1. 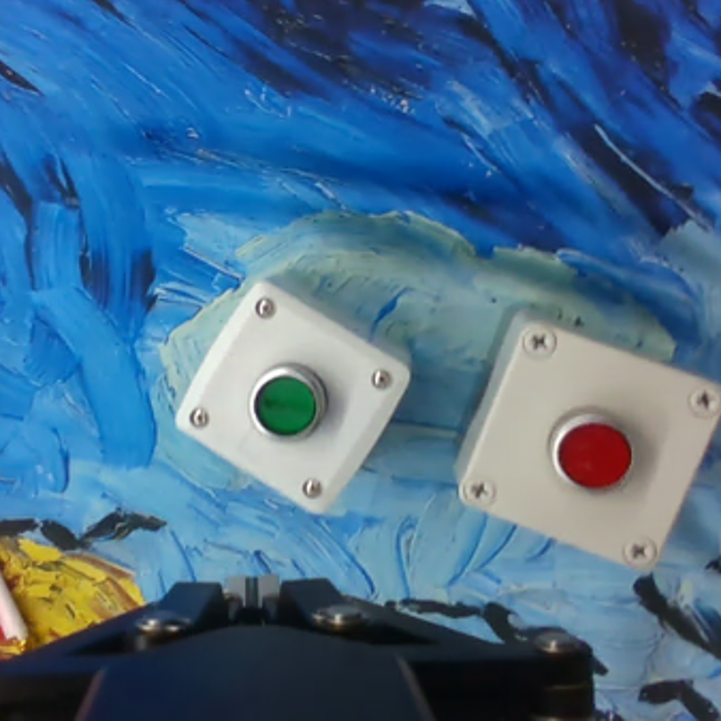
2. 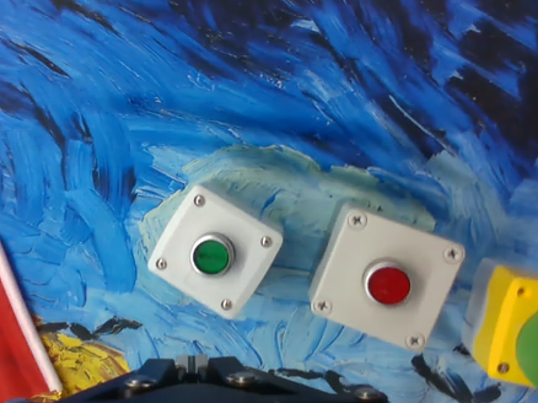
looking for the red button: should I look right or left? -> right
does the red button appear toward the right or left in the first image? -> right
